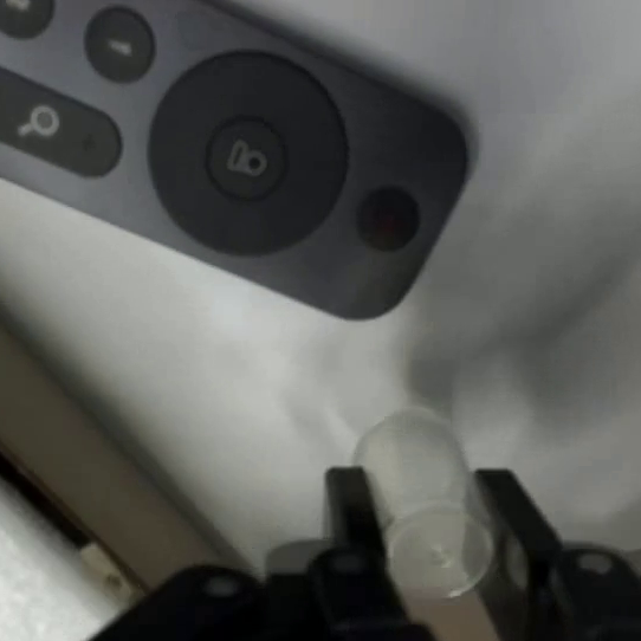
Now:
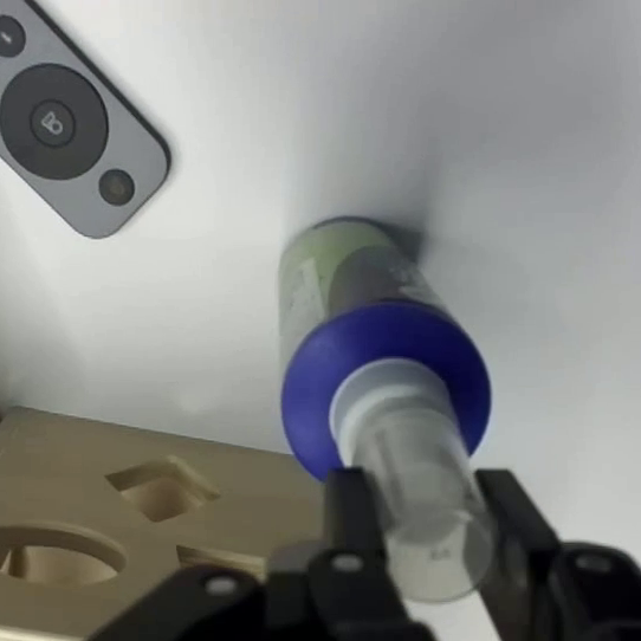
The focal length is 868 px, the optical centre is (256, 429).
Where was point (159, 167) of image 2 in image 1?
[450, 157]
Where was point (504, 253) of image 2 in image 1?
out of view
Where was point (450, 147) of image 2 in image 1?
out of view
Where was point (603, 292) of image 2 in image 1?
out of view
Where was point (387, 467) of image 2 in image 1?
moved
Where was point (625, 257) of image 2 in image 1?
out of view
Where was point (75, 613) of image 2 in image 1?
out of view
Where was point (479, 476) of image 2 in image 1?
on the gripper
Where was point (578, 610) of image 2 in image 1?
on the gripper
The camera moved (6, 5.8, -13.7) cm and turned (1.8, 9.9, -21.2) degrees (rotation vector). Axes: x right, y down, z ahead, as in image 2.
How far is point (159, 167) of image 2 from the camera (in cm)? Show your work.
Match in image 1: (450, 157)
Lens distortion: small
Without the rotation = (450, 157) rotated by (-1.8, -9.9, 21.2) degrees = (376, 252)
Shift in x = 376 - 159 = 217 px
Pixels from centre = 376 - 256 = 120 px
Depth = (focal length * move right - pixels from centre * move ahead) / shift = (868 * 6 - 120 * (-13.7)) / 217 = (5208 - (-1644)) / 217 = 6852 / 217 = 31.6 cm
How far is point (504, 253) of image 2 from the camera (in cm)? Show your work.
Match in image 1: out of view, so can't triangulate
Depth ~ 33.1 cm
